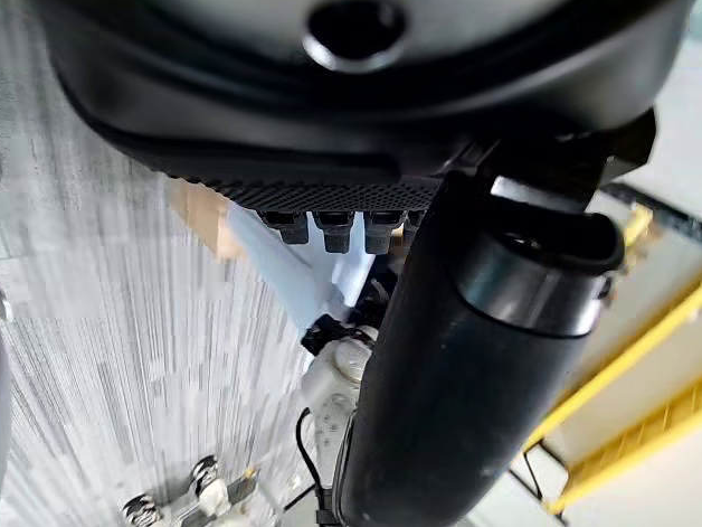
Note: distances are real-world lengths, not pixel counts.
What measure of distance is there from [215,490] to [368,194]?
1619 mm

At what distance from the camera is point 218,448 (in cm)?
134.4

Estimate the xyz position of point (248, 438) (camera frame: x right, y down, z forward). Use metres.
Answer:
(-0.446, 0.766, 1.479)

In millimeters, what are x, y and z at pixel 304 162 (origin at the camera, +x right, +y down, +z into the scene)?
(-8, -18, 63)

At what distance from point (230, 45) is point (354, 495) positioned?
10.0 centimetres

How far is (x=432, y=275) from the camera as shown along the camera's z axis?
61mm

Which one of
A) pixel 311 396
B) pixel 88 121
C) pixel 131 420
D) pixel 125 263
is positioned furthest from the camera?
pixel 131 420

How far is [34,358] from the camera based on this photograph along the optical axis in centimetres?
72.3

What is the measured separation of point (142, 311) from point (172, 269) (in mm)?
124

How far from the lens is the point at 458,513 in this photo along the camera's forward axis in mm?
79

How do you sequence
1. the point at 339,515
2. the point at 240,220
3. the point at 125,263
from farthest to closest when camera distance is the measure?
the point at 125,263 → the point at 240,220 → the point at 339,515

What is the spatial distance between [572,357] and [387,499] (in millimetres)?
57

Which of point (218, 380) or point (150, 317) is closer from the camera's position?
point (150, 317)

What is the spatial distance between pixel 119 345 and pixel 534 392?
3.168 ft

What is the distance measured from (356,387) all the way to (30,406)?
0.89 m

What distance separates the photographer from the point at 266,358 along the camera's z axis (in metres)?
1.22

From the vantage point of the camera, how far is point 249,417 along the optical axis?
4.524 ft

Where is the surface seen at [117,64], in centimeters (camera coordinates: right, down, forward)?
(-3.3, -2.8, 5.1)

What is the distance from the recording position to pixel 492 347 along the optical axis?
57mm

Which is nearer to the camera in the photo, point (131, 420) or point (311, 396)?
point (311, 396)

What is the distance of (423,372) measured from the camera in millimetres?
66

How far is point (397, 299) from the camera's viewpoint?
70 mm

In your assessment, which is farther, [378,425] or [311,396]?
[311,396]
